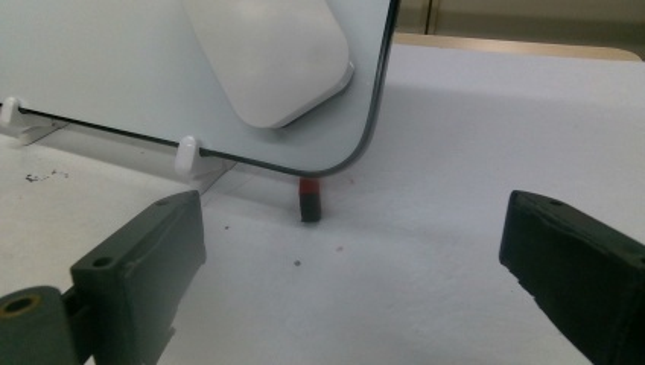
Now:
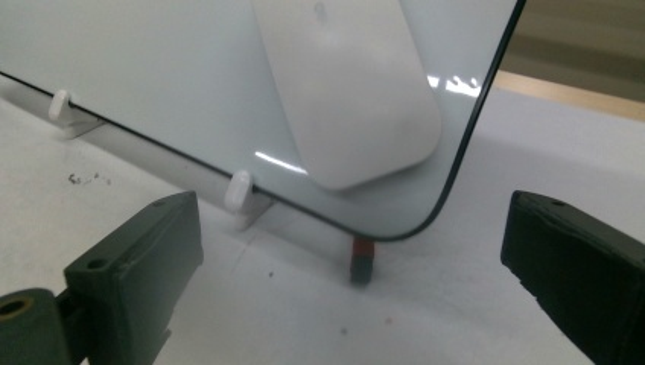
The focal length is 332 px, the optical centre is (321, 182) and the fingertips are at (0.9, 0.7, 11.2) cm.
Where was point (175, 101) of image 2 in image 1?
[119, 86]
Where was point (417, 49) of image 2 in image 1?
out of view
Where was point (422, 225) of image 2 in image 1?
[356, 152]
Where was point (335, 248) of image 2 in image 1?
[286, 197]
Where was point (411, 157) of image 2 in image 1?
[327, 81]
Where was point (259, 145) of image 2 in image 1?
[199, 111]
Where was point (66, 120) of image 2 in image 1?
[19, 127]
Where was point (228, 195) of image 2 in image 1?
[177, 162]
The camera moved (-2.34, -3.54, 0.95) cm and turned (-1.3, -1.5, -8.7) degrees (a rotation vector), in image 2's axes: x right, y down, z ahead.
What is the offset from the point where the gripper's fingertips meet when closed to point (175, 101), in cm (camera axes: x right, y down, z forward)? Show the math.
Match in image 1: (119, 86)
Lens distortion: small
Corrected for the turn = (119, 86) rotated by (1.3, 1.5, 8.7) degrees = (146, 51)
Disparity in y = 51 - 101 = -50 px
Pixels from centre = 51 - 182 = -131 px
Depth = (focal length * move down - pixels from centre * move ahead) / disparity = (332 * (-3.54) - (-131) * 0.95) / (-50) = (-1175.28 - (-124.45)) / (-50) = -1050.83 / (-50) = 21.0 cm
Right of the camera = (x - centre x) * depth / focal length = (175 - 321) * 21.0 / 332 = -9.2 cm
Down from the camera = (y - centre y) * depth / focal length = (101 - 182) * 21.0 / 332 = -5.1 cm
Offset = (right, down, depth) - fingertips = (-9.2, -5.1, 21.0) - (0.9, 0.7, 11.2) = (-10.1, -5.8, 9.8) cm
Between the fingers? no
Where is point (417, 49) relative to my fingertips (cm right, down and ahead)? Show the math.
Match in image 1: out of view, so can't triangulate
Depth by eye ≈ 15.1 cm
Right of the camera = (x - centre x) * depth / focal length = (417 - 321) * 15.1 / 332 = 4.4 cm
Down from the camera = (y - centre y) * depth / focal length = (49 - 182) * 15.1 / 332 = -6.0 cm
Offset = (right, down, depth) - fingertips = (4.4, -6.0, 15.1) - (0.9, 0.7, 11.2) = (3.5, -6.7, 3.9) cm
Between the fingers? no
